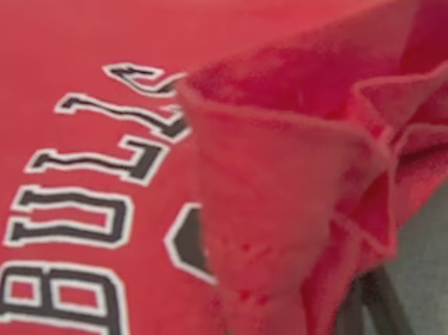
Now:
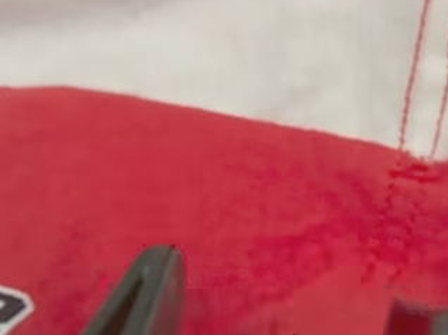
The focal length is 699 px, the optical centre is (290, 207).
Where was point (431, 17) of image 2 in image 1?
moved
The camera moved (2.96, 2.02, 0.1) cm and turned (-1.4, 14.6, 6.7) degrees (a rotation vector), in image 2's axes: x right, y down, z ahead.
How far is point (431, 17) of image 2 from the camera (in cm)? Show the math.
Match in image 1: it moved, so can't triangulate
Depth ≈ 11.5 cm
